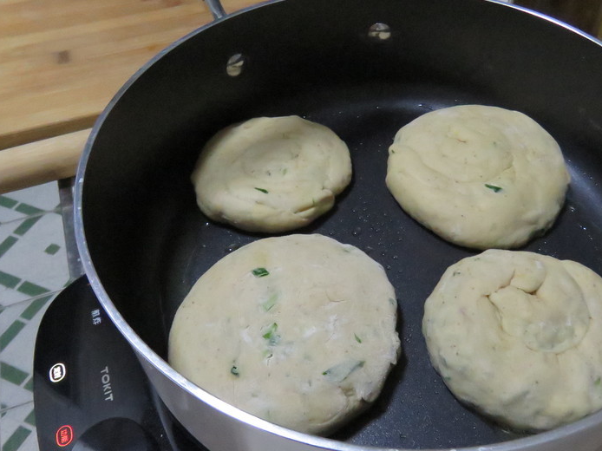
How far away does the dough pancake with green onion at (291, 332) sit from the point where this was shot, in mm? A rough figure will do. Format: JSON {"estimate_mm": 317}
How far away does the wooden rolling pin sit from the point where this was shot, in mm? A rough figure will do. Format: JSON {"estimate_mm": 340}
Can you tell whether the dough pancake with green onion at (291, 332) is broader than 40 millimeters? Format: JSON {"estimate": true}
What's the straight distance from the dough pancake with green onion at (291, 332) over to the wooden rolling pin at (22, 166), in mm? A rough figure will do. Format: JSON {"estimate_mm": 160}
